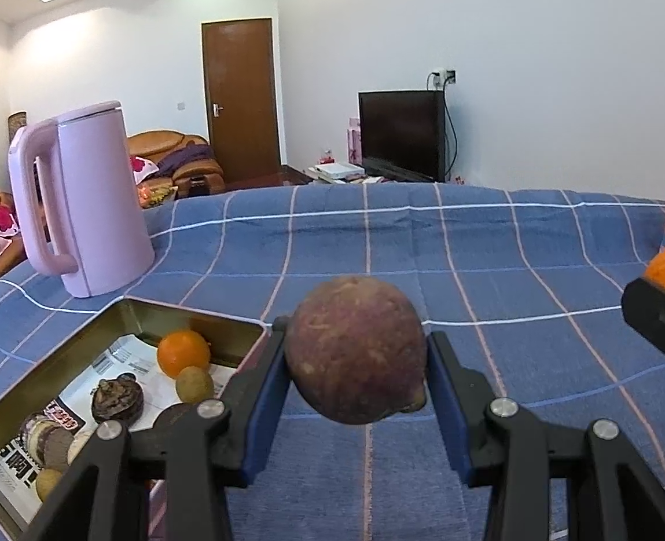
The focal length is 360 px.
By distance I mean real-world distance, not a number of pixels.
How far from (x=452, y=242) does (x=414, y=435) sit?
0.249 m

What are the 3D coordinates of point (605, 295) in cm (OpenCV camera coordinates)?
(26.9, 2.9, 27.4)

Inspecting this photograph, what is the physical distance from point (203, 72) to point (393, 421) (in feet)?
14.361

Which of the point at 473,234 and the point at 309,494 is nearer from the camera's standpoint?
the point at 309,494

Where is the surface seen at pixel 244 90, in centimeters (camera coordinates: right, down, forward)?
(-110.1, -215.3, 380.8)

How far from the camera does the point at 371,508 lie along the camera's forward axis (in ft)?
0.478

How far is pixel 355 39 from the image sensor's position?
214.3cm

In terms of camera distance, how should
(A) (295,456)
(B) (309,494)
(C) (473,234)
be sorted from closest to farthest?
(B) (309,494), (A) (295,456), (C) (473,234)

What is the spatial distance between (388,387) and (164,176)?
346.2 centimetres

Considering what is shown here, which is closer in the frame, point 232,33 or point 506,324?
point 506,324

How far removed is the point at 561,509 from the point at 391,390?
0.442ft

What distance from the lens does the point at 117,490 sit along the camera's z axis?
5.1cm

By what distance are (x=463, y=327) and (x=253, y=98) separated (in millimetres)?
4338

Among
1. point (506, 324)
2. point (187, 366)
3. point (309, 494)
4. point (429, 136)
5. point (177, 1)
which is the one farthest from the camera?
point (177, 1)

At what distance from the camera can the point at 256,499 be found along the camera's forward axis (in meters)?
0.153

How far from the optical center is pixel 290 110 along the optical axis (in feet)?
12.466

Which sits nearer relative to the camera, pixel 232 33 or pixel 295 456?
pixel 295 456

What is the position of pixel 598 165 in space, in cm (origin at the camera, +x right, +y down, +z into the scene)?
(90.2, -34.6, 91.5)

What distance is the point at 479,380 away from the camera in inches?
3.44

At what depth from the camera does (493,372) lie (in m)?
0.219

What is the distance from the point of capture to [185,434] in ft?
0.226

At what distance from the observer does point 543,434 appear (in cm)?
6.3

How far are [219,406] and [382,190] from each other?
37.5 centimetres
